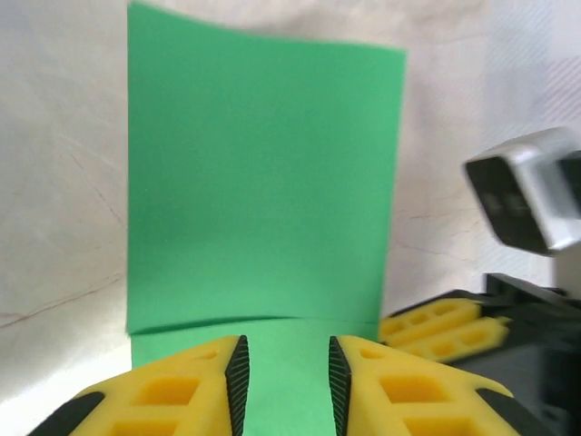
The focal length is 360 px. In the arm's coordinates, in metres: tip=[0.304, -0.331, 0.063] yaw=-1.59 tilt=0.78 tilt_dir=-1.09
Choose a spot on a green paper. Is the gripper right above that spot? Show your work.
Green paper: at (263, 138)
Spot straight below the gripper: (205, 308)
Error right in the image: about 0.025 m
Error up in the image: about 0.060 m
Image right, in the arm's axes = (cos(yaw), sin(yaw)) = (cos(-1.59), sin(-1.59)) = (-0.019, -1.000)
Image up, in the arm's axes = (-sin(yaw), cos(yaw)) = (1.000, -0.019)
Move = error right * image right + error up * image up = 0.025 * (-0.019, -1.000) + 0.060 * (1.000, -0.019) = (0.060, -0.026) m
Goal = tip + move = (0.304, -0.331) + (0.060, -0.026) = (0.364, -0.357) m
Length of the move = sqrt(0.060^2 + (-0.026)^2) = 0.065 m
Lined up (within 0.02 m)? 0.065 >= 0.02, so no
